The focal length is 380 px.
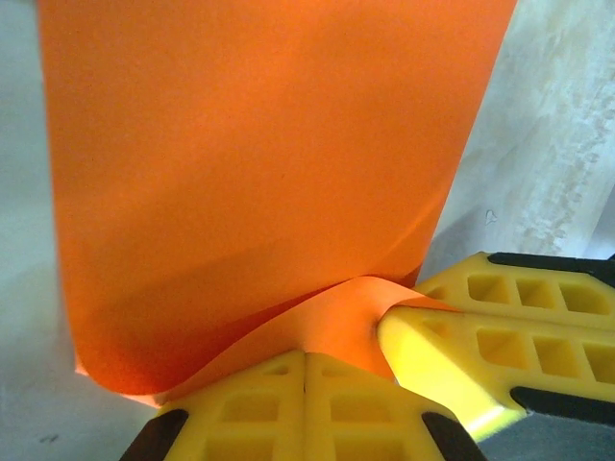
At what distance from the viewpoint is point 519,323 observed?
0.10 metres

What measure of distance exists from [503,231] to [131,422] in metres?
0.18

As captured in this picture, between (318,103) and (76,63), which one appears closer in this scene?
(76,63)

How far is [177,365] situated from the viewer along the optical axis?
0.216 feet

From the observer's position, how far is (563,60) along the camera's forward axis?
156mm

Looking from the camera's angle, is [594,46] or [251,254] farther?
[594,46]

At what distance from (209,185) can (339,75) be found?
0.103 feet

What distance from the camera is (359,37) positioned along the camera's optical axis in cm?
6.8

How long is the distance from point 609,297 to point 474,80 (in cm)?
6.9

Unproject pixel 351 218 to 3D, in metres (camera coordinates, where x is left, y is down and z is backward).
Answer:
(-0.011, -0.003, -0.087)

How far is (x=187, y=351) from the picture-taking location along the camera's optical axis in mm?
66

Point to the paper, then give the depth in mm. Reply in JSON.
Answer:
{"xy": [259, 145], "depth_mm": 62}

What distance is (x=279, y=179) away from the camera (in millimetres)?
67

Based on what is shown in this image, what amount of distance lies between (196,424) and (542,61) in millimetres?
163

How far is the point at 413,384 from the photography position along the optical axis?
4.07 inches

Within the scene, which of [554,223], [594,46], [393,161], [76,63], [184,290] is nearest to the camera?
[76,63]

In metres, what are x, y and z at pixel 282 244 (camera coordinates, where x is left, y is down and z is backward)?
(0.004, 0.002, -0.074)

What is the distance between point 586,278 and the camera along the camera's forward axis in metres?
0.11
